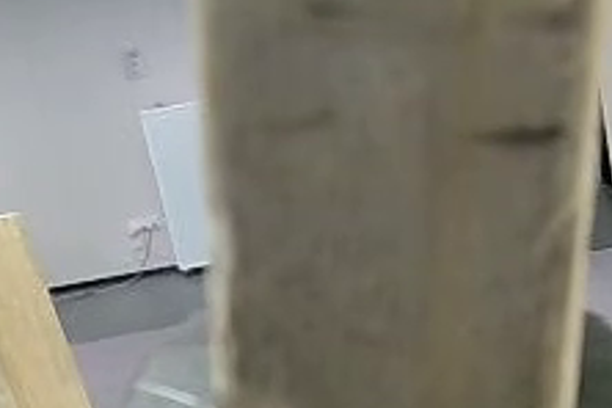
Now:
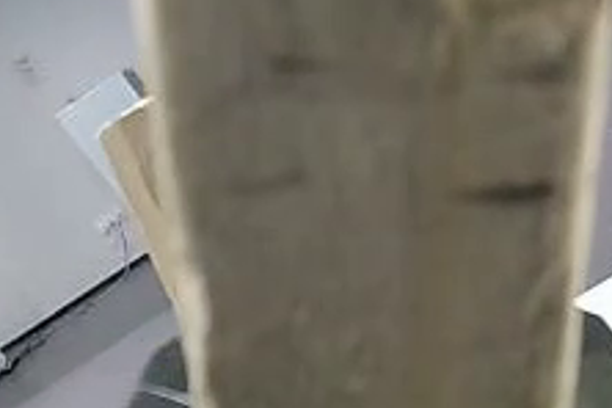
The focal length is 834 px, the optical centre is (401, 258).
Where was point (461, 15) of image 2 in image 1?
moved
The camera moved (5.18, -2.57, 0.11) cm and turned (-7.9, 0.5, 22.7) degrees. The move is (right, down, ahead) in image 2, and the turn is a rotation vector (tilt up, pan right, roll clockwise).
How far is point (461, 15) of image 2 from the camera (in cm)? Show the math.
Same point in image 1: it moved, so can't triangulate
Depth ≈ 5.2 cm
